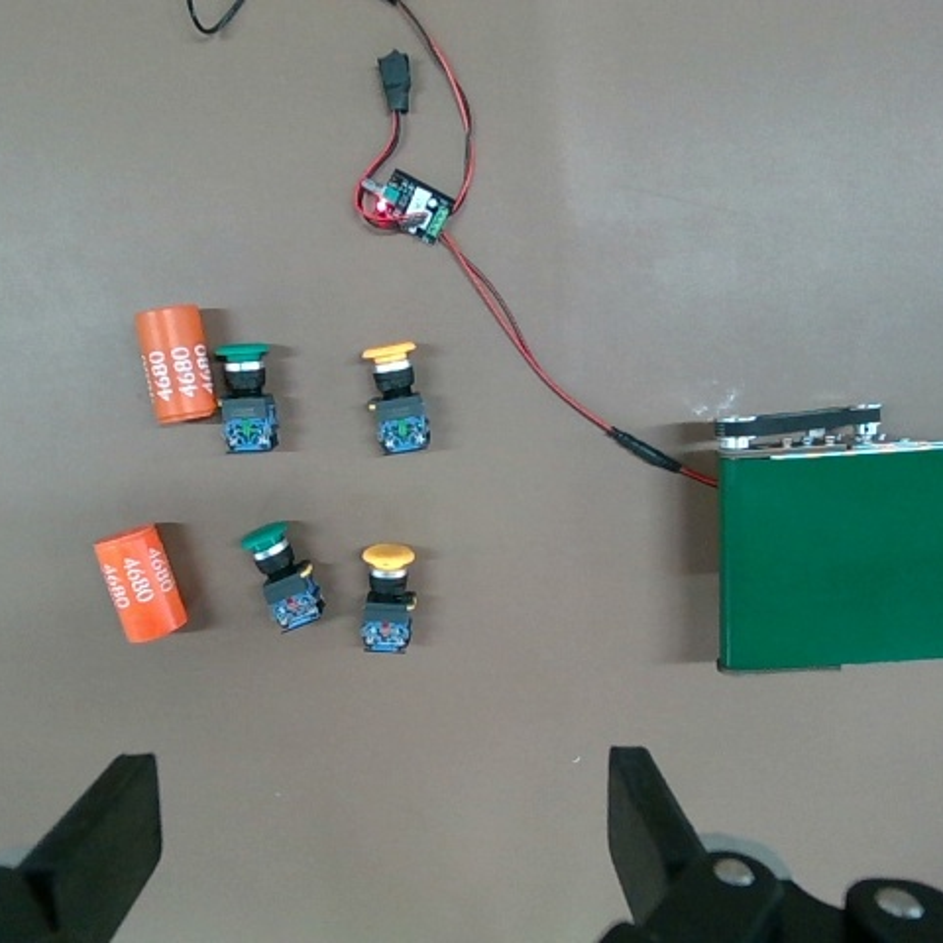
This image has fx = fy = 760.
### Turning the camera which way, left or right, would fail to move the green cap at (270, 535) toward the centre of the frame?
right

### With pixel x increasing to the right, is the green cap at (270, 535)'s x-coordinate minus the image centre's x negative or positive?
negative

